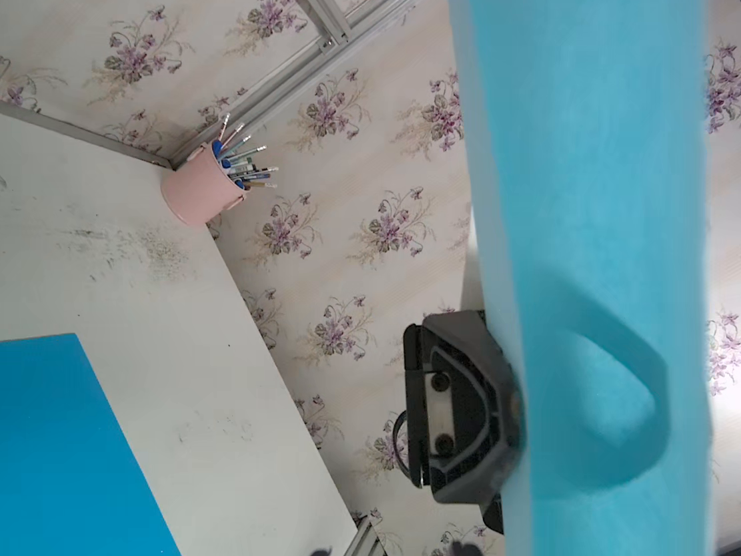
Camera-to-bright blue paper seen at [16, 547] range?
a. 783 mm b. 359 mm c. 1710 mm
b
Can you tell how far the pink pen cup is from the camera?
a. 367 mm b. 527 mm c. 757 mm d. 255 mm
c
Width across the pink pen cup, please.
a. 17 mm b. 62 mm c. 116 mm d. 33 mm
c
